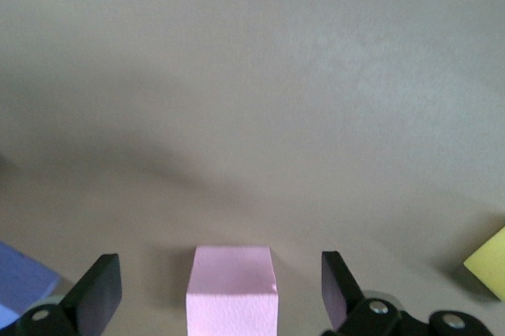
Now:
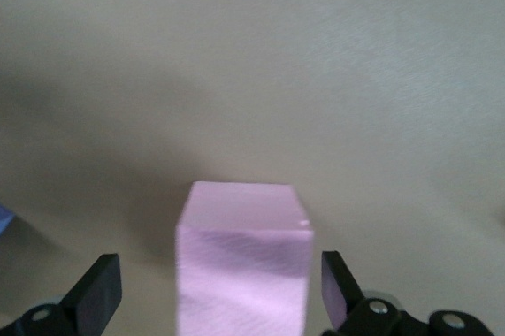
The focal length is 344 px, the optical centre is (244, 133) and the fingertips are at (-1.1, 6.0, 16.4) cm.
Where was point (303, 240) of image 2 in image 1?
[274, 303]
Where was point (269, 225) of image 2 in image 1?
[250, 291]
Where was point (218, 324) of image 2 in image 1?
out of view
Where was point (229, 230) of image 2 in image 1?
[223, 297]
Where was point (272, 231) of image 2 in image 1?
[254, 296]
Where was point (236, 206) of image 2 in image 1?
[228, 273]
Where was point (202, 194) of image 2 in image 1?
[203, 260]
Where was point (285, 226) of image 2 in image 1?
[262, 291]
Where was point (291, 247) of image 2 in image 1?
[266, 308]
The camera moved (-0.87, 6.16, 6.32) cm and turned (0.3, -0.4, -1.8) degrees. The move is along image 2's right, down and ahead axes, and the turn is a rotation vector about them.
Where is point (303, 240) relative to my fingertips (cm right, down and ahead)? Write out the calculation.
In image 1: (274, 303)
Lens distortion: small
Corrected for the turn = (274, 303) rotated by (-0.3, 0.4, 1.8) degrees = (271, 306)
Shift in y = 306 − 240 = 66 px
Pixels from centre = 306 − 133 = 173 px
Depth = (focal length × move down − pixels from centre × move ahead) ÷ shift = (344 × 6.16 − 173 × 6.32) ÷ 66 = (2119.04 − 1093.36) ÷ 66 = 1025.68 ÷ 66 = 15.5 cm
Right of the camera = (x − centre x) × depth ÷ focal length = (303 − 244) × 15.5 ÷ 344 = 2.7 cm
Down from the camera = (y − centre y) × depth ÷ focal length = (240 − 133) × 15.5 ÷ 344 = 4.8 cm
From the fingertips = (right, down, depth) − fingertips = (2.7, 4.8, 15.5) − (-1.1, 6.0, 16.4) = (3.8, -1.2, -0.9) cm
Would closing now pinch that exact spot? maybe
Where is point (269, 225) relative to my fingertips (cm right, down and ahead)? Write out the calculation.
In image 1: (250, 291)
Lens distortion: small
Corrected for the turn = (250, 291) rotated by (-0.3, 0.4, 1.8) degrees = (247, 293)
Shift in y = 293 − 225 = 68 px
Pixels from centre = 293 − 133 = 160 px
Depth = (focal length × move down − pixels from centre × move ahead) ÷ shift = (344 × 6.16 − 160 × 6.32) ÷ 68 = (2119.04 − 1011.2) ÷ 68 = 1107.84 ÷ 68 = 16.3 cm
Right of the camera = (x − centre x) × depth ÷ focal length = (269 − 244) × 16.3 ÷ 344 = 1.2 cm
Down from the camera = (y − centre y) × depth ÷ focal length = (225 − 133) × 16.3 ÷ 344 = 4.4 cm
From the fingertips = (right, down, depth) − fingertips = (1.2, 4.4, 16.3) − (-1.1, 6.0, 16.4) = (2.3, -1.6, -0.1) cm
Would closing now pinch that exact spot? maybe
